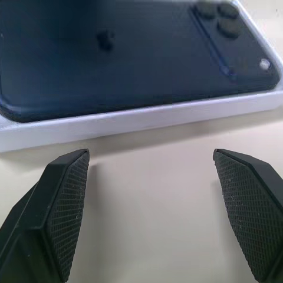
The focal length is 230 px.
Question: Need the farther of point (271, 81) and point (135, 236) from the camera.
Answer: point (271, 81)

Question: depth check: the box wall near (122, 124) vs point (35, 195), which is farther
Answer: box wall near (122, 124)

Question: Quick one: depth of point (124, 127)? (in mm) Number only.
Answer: 117

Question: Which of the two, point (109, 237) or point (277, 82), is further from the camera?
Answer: point (277, 82)

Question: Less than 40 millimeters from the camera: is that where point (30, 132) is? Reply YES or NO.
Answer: NO

